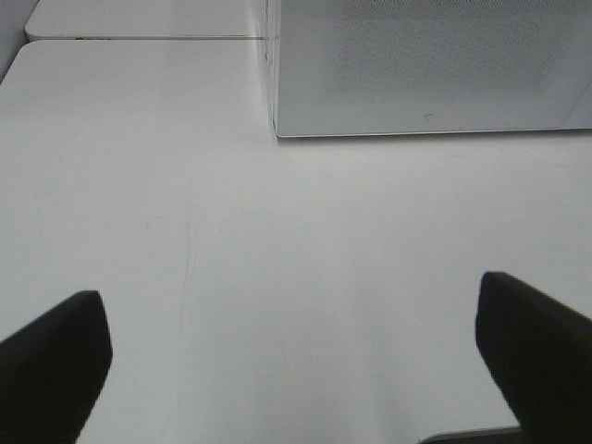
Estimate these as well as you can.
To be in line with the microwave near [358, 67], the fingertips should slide 0.07 metres right.
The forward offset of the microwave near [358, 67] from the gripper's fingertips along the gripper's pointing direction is 0.37 metres.
